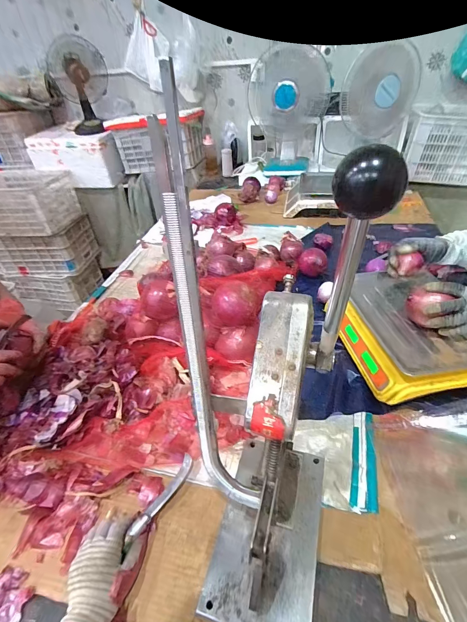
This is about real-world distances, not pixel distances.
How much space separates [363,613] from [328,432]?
253 mm

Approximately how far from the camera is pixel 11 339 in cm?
55.6

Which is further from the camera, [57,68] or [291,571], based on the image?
[57,68]

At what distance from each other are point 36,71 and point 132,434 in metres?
1.669

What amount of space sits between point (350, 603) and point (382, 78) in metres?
1.494

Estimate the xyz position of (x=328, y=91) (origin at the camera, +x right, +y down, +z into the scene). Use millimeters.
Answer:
(388, -896, 1245)

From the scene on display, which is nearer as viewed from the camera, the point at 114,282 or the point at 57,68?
the point at 114,282

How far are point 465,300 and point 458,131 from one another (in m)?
1.096

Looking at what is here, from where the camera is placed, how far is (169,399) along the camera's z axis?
67.1cm

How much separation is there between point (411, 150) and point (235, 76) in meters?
0.863

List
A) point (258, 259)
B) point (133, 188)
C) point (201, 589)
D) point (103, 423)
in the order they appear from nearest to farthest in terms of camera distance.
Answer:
point (201, 589)
point (103, 423)
point (258, 259)
point (133, 188)

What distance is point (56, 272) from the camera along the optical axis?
83.60 inches

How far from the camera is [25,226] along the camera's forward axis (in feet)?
6.048

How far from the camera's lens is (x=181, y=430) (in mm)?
619

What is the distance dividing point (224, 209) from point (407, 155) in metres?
0.876

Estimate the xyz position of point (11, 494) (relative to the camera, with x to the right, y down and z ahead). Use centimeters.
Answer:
(-37.2, 30.8, 51.2)

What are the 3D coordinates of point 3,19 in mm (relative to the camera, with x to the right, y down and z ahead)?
(-904, -1148, 1204)

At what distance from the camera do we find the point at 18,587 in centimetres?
41.7

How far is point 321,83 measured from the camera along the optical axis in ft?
4.137

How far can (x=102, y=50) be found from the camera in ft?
4.354

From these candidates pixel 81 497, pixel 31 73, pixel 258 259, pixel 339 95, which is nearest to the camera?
pixel 81 497

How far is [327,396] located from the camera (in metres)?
0.647

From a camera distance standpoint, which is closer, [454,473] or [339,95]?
[454,473]
